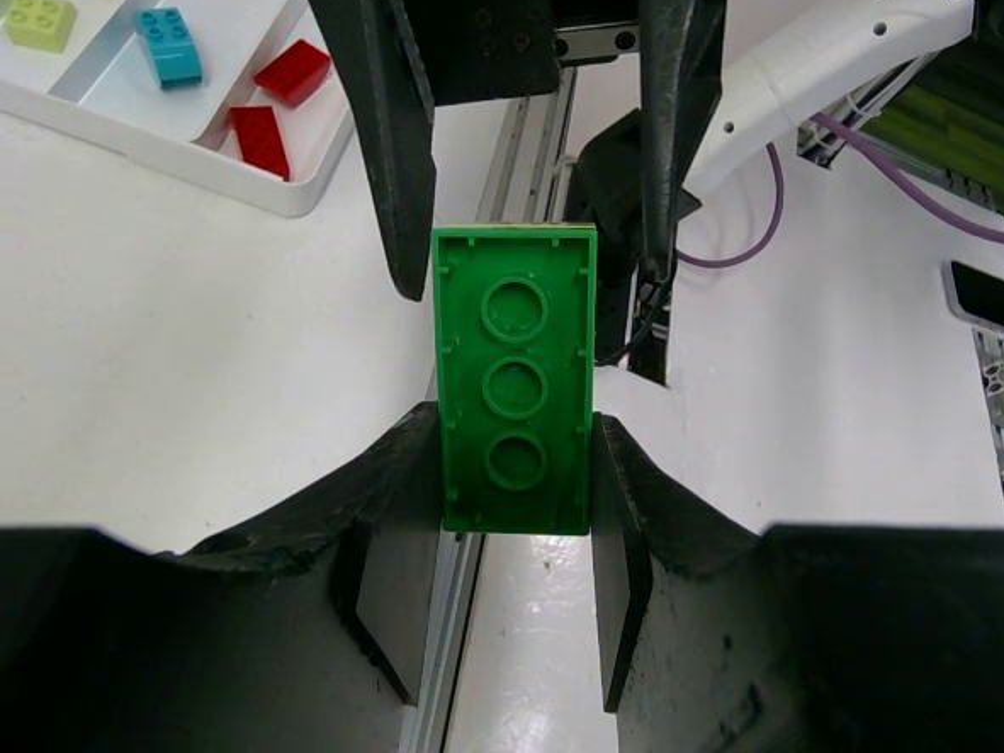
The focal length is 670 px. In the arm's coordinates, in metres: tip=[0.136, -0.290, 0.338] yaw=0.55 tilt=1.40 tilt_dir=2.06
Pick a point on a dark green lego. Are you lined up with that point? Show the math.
Dark green lego: at (515, 286)
Going straight down, the gripper lands at: (516, 425)
Offset right in the image ~ -0.009 m
Offset up in the image ~ 0.018 m
Image right, in the arm's axes = (cos(yaw), sin(yaw)) = (cos(0.55), sin(0.55)) = (0.853, 0.523)
Image up, in the arm's axes = (-sin(yaw), cos(yaw)) = (-0.523, 0.853)
Move = offset right * image right + offset up * image up = -0.009 * (0.853, 0.523) + 0.018 * (-0.523, 0.853) = (-0.017, 0.011) m
New position = tip + move = (0.136, -0.290) + (-0.017, 0.011) = (0.119, -0.279) m
Length of the move = sqrt((-0.017)**2 + 0.011**2) = 0.02025 m
Lined up (within 0.02 m)? 0.02025 >= 0.02, so no
